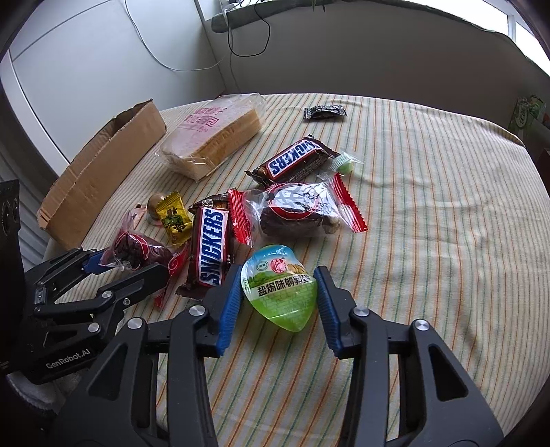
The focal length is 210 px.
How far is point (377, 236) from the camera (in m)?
0.133
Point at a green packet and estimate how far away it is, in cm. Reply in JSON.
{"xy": [275, 281], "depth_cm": 10.9}
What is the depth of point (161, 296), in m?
0.135
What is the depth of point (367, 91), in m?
0.542
